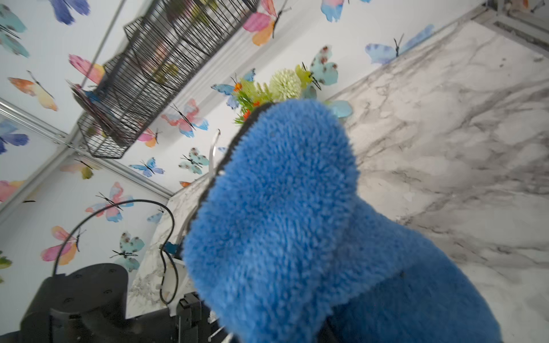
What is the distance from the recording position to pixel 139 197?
0.84m

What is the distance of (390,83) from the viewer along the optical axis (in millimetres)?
408

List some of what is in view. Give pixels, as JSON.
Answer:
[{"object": "blue rag", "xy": [282, 208]}]

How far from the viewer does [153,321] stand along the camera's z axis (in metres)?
0.22

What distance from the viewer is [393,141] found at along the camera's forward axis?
1.097 ft

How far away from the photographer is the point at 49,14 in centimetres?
44.7

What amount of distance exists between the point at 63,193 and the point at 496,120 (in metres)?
1.12

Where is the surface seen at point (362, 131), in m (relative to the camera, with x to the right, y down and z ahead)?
(0.175, -0.074, 0.389)

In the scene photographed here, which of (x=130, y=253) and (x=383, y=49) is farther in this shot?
(x=130, y=253)

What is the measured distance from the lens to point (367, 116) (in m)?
0.40

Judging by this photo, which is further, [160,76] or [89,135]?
[89,135]

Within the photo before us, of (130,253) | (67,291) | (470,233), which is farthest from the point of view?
(130,253)

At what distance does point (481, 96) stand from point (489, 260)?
0.22 meters

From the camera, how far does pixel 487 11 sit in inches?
13.84

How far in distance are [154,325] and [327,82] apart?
1.857 ft

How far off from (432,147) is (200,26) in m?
0.50

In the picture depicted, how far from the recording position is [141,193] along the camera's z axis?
0.85 meters

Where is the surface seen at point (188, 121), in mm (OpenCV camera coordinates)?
(-296, -153, 648)
